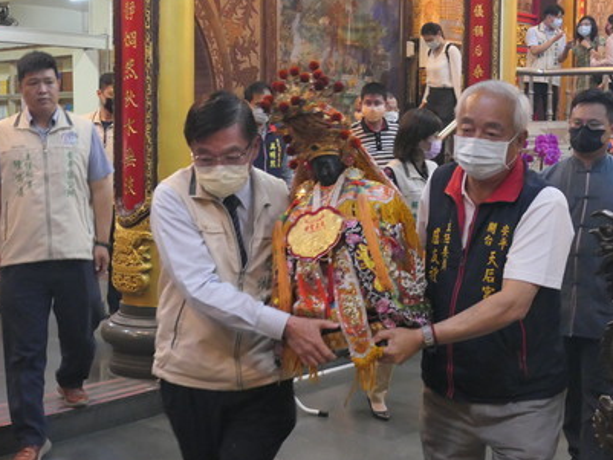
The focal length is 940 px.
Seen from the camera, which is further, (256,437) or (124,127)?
(124,127)

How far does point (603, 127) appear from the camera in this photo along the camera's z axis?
352 cm

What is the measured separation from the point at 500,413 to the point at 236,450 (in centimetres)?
64

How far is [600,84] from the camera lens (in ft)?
30.8

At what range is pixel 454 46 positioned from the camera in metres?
9.38

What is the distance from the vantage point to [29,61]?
3828 mm

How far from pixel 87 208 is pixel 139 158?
1.05 m

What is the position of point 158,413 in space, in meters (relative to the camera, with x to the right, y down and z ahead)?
(-0.75, 0.93, 4.74)

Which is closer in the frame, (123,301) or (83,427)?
(83,427)

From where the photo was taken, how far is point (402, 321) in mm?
2144

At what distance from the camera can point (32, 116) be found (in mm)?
3909

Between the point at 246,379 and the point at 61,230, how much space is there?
6.18 feet

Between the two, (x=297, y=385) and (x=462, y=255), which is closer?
(x=462, y=255)

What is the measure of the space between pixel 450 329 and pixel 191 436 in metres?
0.70

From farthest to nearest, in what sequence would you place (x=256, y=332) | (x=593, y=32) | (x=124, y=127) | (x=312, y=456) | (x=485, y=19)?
(x=593, y=32)
(x=485, y=19)
(x=124, y=127)
(x=312, y=456)
(x=256, y=332)

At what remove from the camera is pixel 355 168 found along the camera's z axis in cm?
224

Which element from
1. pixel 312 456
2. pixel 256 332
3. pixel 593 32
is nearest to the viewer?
pixel 256 332

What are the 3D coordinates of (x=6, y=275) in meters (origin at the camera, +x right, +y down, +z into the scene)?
(-1.24, 0.19, 3.87)

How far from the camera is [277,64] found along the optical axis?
385 inches

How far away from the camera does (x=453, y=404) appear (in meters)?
2.33

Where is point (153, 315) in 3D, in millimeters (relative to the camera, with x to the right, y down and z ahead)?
(-841, 470, 5142)

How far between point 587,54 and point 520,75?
1.19 metres

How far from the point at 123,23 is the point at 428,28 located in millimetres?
4548
